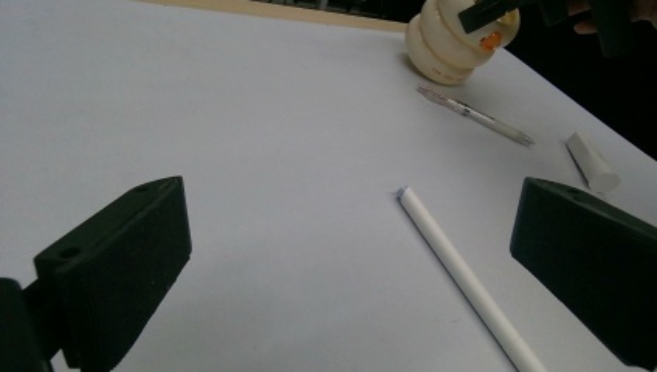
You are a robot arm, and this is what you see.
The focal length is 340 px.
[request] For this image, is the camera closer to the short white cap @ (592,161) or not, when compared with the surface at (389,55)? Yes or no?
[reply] yes
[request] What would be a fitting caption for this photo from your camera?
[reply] Gripper above scattered items on a white table
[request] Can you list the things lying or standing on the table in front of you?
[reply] pen, white stick-shaped object, short white cap-like piece, cream rounded container
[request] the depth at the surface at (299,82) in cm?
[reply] Somewhere near 32.4cm.
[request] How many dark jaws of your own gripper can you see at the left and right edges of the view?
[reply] I can see two dark gripper jaws, one on each side.
